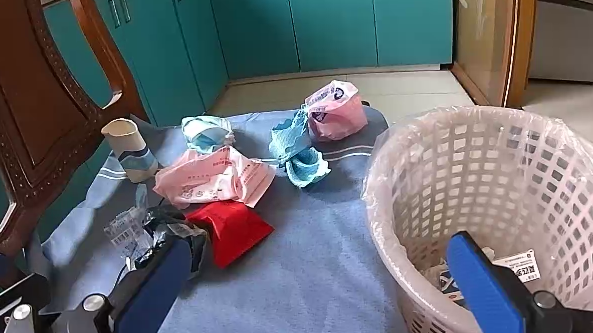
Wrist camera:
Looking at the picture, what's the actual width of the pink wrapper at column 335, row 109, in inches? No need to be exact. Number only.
3
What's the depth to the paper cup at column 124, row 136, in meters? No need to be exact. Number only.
0.35
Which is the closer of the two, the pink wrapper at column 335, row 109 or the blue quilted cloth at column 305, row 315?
blue quilted cloth
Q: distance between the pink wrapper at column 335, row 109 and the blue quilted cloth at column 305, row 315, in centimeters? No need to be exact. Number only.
23
